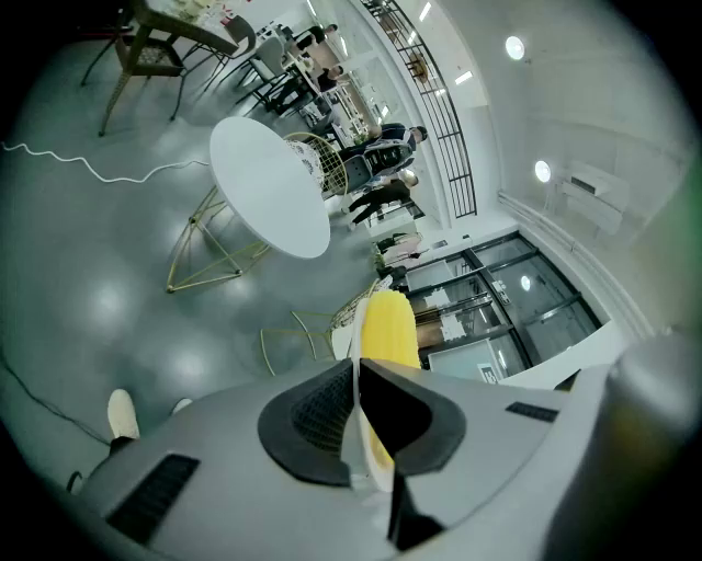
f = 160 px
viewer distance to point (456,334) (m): 3.1
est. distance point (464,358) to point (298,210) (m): 3.7
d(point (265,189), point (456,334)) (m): 3.9
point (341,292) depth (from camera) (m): 2.2
